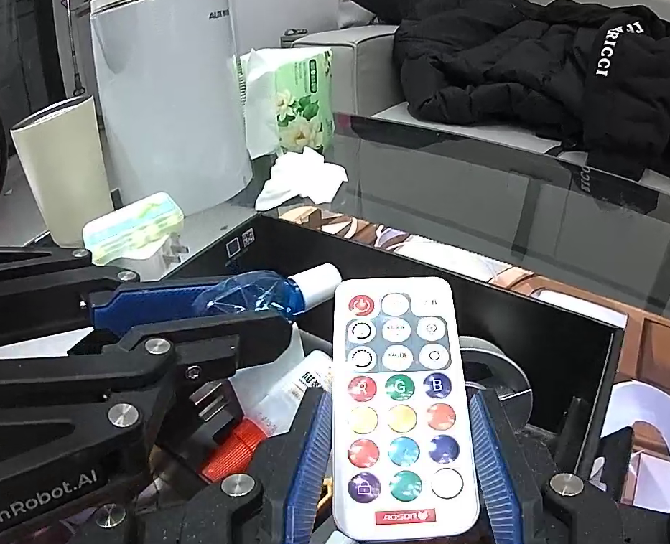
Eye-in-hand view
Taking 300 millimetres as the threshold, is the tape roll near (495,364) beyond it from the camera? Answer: no
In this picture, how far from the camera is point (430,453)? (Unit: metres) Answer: approx. 0.111 metres
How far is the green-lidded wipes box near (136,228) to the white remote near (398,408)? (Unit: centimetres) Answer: approx. 26.2 centimetres
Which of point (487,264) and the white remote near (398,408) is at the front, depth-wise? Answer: the white remote near (398,408)
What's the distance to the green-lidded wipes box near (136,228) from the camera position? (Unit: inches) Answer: approx. 12.2 inches
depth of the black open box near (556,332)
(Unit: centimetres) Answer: approx. 15.1 centimetres
